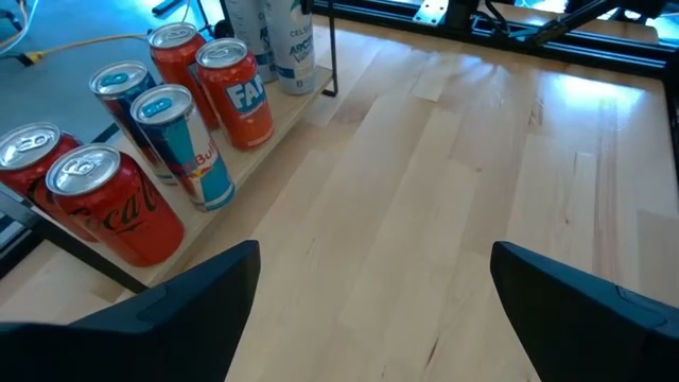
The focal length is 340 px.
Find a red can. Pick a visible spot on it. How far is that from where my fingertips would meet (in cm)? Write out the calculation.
Where the fingertips would meet: pixel (374, 254), depth ≈ 11.0 cm
Red can: pixel (107, 195), depth ≈ 26.6 cm
Ahead = object depth − fingertip depth = 26.6 − 11.0 = 15.6 cm
Right of the fingertips ≈ -19.4 cm
Down from the fingertips ≈ -1.8 cm
Total distance = √(ahead² + right² + down²) = √(15.6² + (-19.4)² + (-1.8)²) = 25.0 cm
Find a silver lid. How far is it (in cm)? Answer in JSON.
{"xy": [86, 168], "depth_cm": 26.9}
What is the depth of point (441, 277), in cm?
37.9
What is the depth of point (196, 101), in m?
0.412
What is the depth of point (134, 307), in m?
0.064
